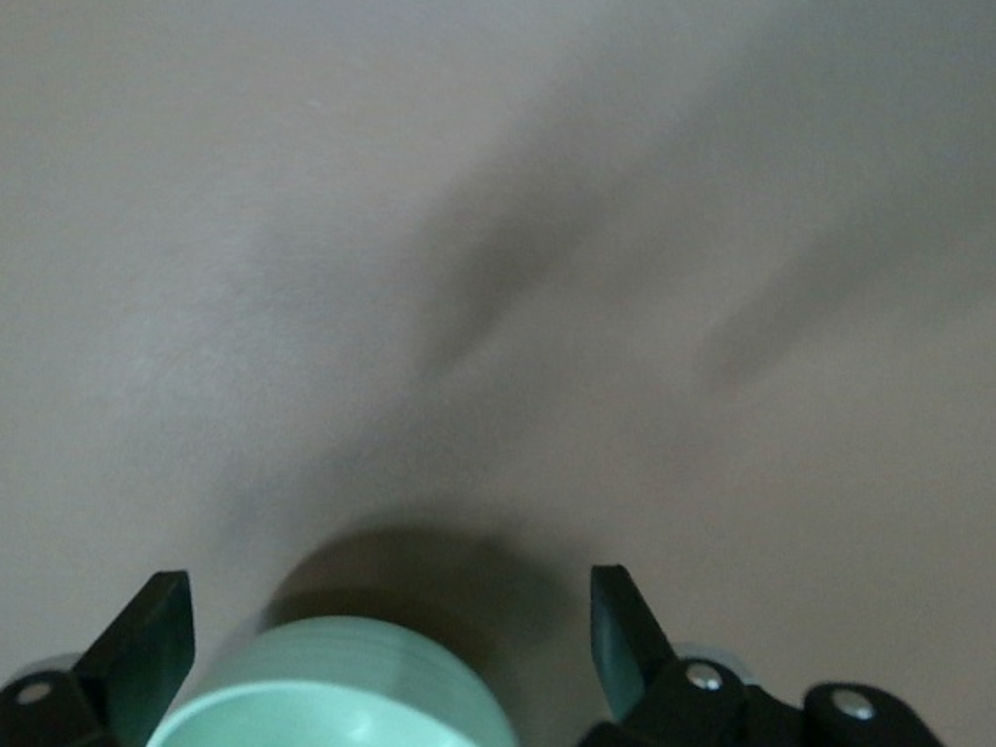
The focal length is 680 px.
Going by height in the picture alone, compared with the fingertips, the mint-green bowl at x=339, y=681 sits lower.
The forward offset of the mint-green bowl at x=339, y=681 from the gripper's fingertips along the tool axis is 3cm.
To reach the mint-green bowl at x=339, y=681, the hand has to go left.
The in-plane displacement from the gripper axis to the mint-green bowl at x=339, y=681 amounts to 2cm to the left and 5cm down.
